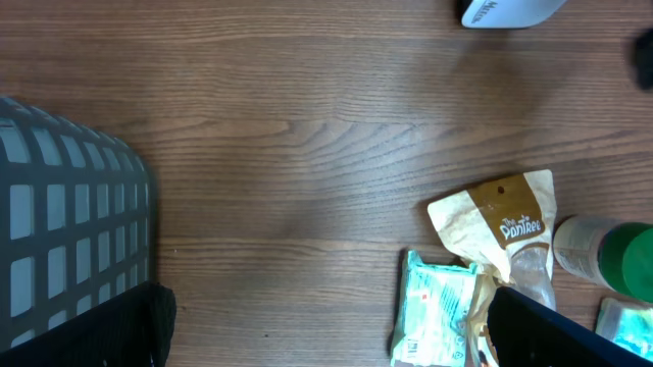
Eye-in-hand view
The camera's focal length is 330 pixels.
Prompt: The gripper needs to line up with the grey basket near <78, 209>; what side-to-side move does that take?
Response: 150 millimeters to the left, roughly.

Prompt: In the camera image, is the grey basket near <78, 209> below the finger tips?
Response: No.

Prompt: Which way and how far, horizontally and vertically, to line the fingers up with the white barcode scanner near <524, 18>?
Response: Move 195 millimeters to the right and 77 millimeters up to align with the white barcode scanner near <524, 18>.

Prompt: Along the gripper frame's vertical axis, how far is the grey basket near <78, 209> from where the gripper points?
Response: In the gripper frame, the vertical correction needed to align with the grey basket near <78, 209> is 28 millimeters down.

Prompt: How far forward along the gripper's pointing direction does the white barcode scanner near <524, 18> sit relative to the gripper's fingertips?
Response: 295 millimeters in the pointing direction.

